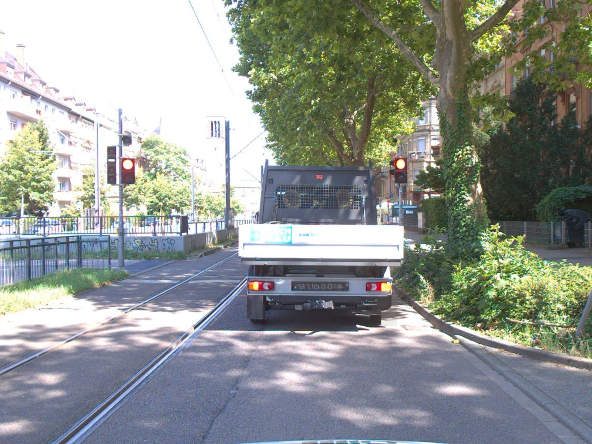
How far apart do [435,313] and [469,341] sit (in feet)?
5.61

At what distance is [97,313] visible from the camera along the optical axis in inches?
374

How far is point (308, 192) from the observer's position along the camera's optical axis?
9.96 metres

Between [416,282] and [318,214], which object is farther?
[416,282]

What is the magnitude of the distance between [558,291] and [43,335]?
21.3ft

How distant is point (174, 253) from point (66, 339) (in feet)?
47.5

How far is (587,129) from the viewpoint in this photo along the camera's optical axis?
2659 cm

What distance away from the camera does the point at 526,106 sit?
27.3m

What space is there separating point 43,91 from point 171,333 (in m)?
75.3

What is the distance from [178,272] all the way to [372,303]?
30.5 ft

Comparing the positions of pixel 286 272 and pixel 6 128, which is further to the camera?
pixel 6 128

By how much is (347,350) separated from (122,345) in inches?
104

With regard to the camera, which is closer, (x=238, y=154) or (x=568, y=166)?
(x=568, y=166)

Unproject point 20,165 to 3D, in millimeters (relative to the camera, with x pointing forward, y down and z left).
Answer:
(47436, -4208, 21501)

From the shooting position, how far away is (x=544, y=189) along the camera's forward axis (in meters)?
25.8

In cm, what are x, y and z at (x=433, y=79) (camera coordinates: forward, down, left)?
(1406, -323, -327)

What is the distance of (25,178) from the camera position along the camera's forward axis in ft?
156

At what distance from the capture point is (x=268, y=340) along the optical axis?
7607mm

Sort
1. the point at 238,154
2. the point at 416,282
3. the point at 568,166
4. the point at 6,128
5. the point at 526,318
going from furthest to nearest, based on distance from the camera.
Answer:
the point at 6,128
the point at 238,154
the point at 568,166
the point at 416,282
the point at 526,318

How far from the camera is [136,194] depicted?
7675cm

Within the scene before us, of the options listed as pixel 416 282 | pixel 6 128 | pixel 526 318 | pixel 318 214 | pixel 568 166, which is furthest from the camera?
pixel 6 128

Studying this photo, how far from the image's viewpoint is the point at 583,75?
13.1 meters

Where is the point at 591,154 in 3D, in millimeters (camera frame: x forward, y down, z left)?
(26258, -2865, -13222)
